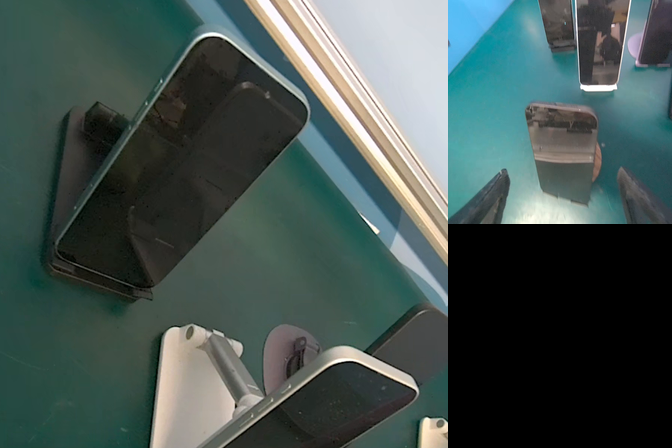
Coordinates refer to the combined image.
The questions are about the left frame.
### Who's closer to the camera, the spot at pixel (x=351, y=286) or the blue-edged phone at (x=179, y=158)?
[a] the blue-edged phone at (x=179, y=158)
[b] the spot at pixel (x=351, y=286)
a

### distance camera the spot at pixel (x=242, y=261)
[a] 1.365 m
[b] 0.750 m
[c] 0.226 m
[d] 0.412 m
d

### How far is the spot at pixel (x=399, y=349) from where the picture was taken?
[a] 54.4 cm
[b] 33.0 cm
b

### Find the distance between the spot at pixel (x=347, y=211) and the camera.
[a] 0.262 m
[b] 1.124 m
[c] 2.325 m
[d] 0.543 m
d

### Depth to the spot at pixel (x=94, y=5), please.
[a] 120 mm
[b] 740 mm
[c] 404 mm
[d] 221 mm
c

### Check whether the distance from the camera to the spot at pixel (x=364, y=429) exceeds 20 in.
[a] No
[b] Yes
a

